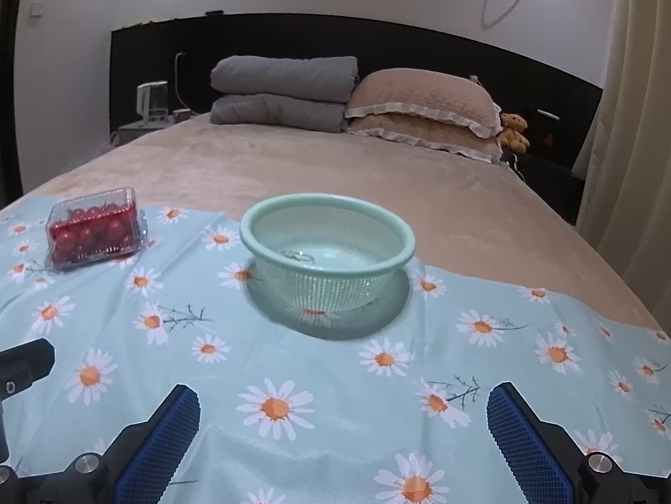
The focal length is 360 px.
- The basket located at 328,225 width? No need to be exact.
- 17 centimetres
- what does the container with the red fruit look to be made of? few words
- clear plastic
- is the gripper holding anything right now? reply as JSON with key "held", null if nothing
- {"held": null}
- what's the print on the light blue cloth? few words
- white daisies with orange centres
